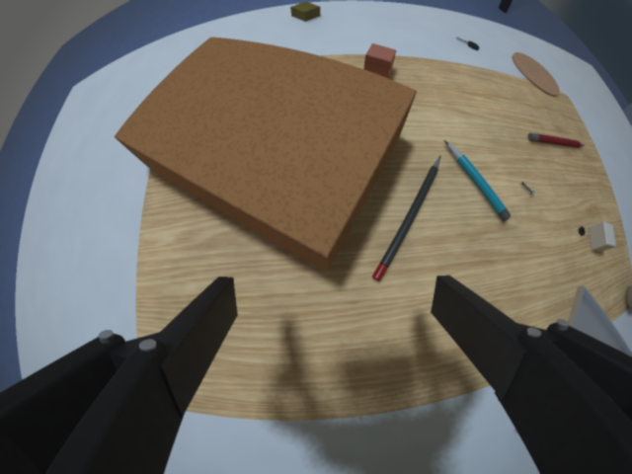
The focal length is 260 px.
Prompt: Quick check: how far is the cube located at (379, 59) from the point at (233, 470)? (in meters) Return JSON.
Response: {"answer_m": 0.414}

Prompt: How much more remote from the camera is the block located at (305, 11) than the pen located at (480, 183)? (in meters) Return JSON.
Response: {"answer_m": 0.069}

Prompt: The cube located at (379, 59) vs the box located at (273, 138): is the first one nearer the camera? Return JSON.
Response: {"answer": false}

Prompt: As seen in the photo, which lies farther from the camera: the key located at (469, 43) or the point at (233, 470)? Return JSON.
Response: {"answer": "key located at (469, 43)"}

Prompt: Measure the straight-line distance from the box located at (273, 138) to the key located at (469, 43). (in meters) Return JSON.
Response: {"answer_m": 0.365}

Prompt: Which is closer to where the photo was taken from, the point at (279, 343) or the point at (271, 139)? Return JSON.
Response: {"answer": "point at (271, 139)"}

